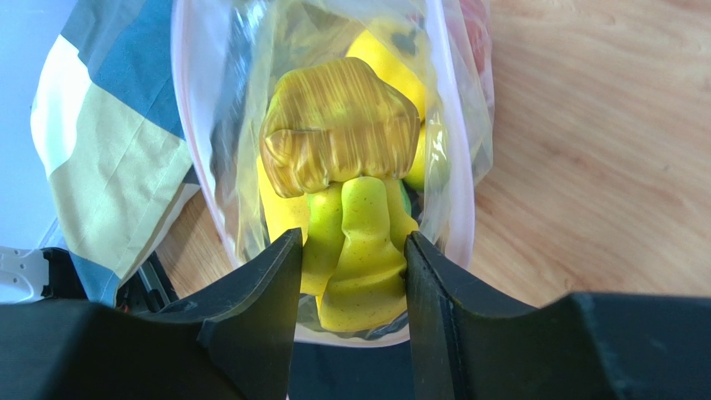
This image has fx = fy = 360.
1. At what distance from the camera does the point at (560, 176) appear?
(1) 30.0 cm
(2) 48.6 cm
(1)
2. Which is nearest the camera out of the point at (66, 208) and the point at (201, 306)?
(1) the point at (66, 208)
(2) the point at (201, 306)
(2)
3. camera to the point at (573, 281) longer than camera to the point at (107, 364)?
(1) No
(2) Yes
(2)
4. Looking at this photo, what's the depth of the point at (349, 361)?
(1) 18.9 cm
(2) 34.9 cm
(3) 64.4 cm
(2)
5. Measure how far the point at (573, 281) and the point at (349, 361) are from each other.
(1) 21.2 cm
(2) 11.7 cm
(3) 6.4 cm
(1)
